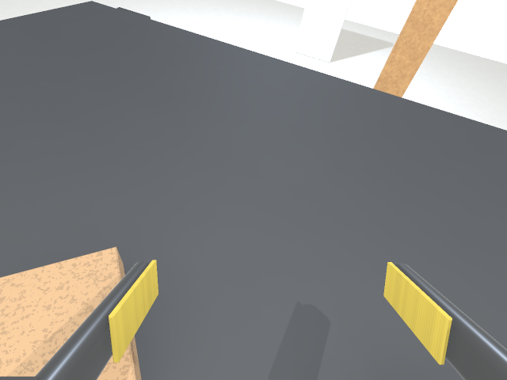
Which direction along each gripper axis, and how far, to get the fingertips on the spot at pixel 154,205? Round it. 8 centimeters left, then 2 centimeters up, then 7 centimeters forward.
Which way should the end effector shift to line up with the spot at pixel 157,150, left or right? Left.
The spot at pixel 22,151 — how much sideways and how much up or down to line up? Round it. 19 centimeters left, then 5 centimeters up.
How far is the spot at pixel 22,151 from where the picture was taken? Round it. 21 centimeters.
